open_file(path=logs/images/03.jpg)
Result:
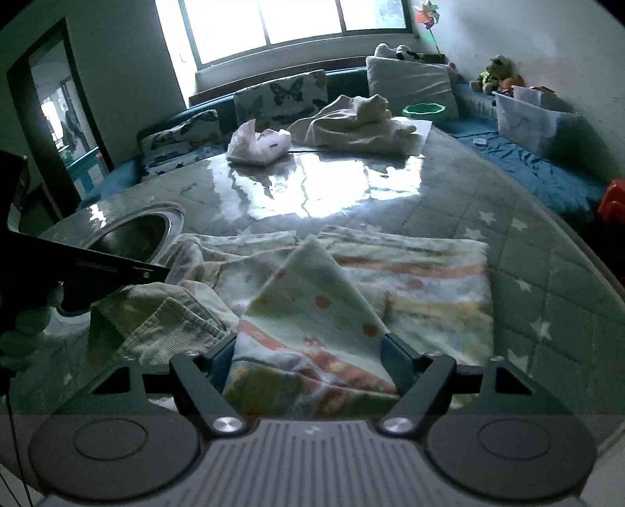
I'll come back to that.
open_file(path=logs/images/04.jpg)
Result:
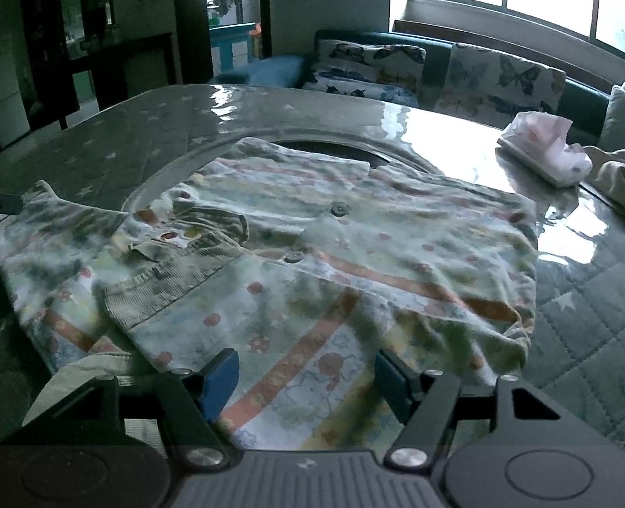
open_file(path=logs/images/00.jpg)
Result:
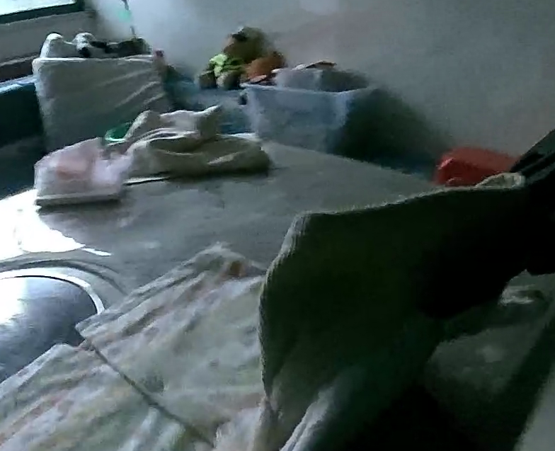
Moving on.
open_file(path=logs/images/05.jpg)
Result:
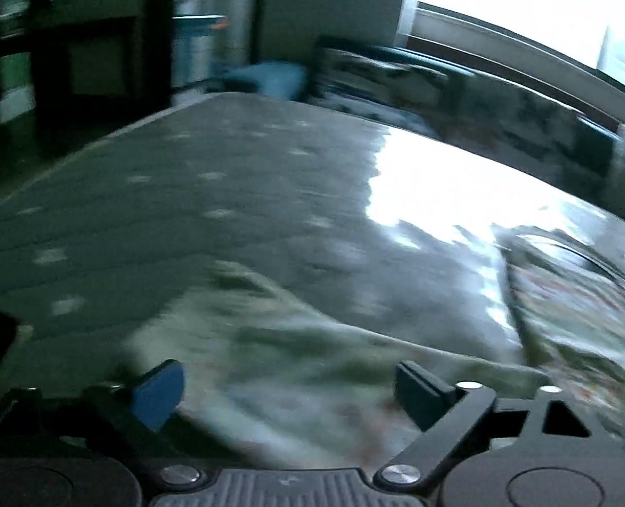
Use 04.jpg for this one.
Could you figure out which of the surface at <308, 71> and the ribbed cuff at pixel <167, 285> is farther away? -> The surface at <308, 71>
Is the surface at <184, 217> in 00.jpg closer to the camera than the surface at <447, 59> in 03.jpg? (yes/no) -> Yes
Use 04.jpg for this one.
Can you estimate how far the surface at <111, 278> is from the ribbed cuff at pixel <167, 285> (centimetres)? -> Approximately 5.1 cm
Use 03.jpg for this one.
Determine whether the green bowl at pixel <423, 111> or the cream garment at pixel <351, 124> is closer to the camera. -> The cream garment
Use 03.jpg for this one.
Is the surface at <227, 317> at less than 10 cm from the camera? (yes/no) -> No
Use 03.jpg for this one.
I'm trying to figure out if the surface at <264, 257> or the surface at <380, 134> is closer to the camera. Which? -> The surface at <264, 257>
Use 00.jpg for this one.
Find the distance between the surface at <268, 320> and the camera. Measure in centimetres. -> Approximately 17.8 cm
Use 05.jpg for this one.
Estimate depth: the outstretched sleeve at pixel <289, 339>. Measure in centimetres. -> Approximately 21.0 cm
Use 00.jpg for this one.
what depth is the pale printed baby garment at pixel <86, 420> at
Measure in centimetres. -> Approximately 28.5 cm
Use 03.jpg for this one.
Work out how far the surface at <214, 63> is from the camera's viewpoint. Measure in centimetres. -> Approximately 206.7 cm
